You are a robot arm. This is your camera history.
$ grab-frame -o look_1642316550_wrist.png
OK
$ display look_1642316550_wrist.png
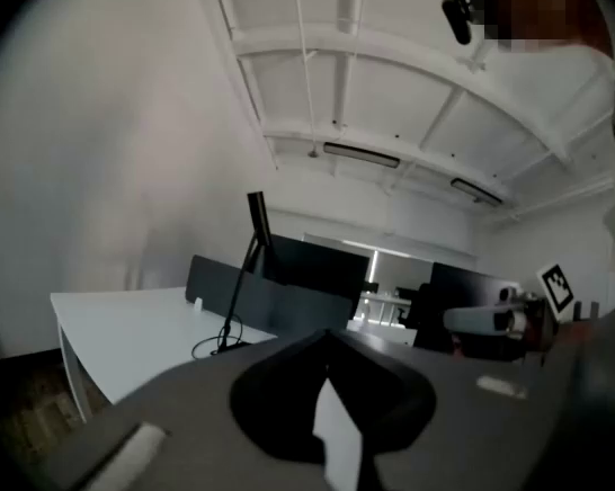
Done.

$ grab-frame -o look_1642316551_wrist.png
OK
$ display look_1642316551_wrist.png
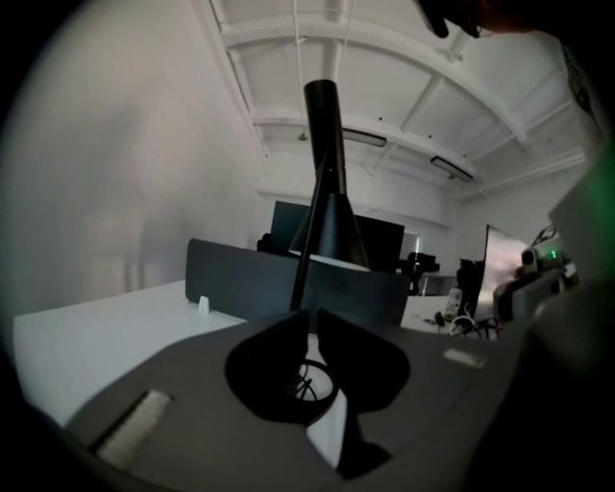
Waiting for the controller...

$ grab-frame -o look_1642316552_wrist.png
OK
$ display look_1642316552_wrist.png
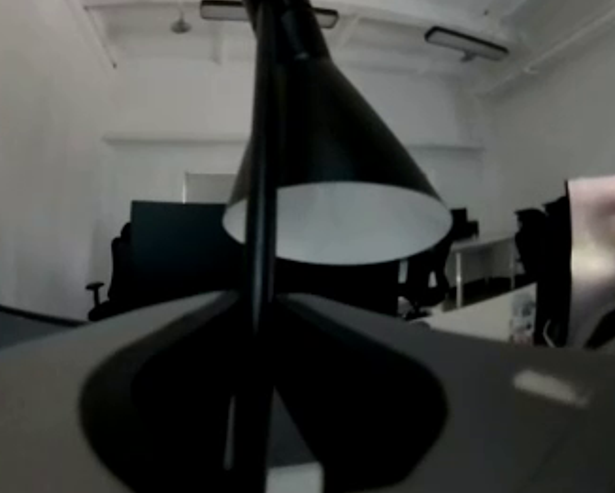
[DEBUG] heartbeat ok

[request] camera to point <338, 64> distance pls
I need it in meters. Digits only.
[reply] 3.37
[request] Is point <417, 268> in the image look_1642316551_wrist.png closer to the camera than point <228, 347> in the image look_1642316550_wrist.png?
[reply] No
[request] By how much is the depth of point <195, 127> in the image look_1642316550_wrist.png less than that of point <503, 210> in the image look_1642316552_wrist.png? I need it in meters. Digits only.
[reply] 2.90
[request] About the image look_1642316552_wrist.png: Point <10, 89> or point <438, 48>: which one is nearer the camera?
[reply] point <10, 89>
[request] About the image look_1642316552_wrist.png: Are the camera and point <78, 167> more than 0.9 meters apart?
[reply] Yes
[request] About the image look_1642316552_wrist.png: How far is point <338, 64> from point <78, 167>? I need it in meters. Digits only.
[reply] 3.44
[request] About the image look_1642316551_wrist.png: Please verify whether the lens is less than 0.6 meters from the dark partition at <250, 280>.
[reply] Yes
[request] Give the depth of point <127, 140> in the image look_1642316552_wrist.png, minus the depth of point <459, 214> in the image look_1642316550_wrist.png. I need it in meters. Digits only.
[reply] -0.74
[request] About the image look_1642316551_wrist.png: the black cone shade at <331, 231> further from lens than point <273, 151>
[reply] No
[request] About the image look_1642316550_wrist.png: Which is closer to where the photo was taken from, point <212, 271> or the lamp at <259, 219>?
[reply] lamp at <259, 219>
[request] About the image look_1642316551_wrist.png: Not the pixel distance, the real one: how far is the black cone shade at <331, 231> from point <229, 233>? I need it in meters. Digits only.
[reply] 2.42
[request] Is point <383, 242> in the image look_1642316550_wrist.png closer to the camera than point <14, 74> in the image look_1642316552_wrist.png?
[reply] No
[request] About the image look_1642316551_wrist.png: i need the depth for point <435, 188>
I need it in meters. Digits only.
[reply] 3.31
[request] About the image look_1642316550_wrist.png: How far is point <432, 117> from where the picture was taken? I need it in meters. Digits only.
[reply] 1.73
